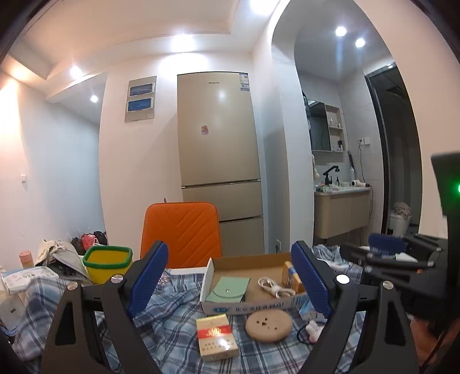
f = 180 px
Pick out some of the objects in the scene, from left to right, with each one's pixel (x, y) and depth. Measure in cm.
- yellow green basket: [101, 262], 37.1 cm
- orange chair: [190, 231], 68.8 cm
- small yellow box: [217, 341], 19.7 cm
- beige refrigerator: [219, 165], 112.2 cm
- green pouch: [228, 289], 34.0 cm
- white cable: [267, 284], 38.2 cm
- round brown object: [271, 326], 23.3 cm
- cardboard box: [271, 266], 46.0 cm
- small yellow box: [291, 279], 33.5 cm
- bathroom vanity: [345, 209], 140.3 cm

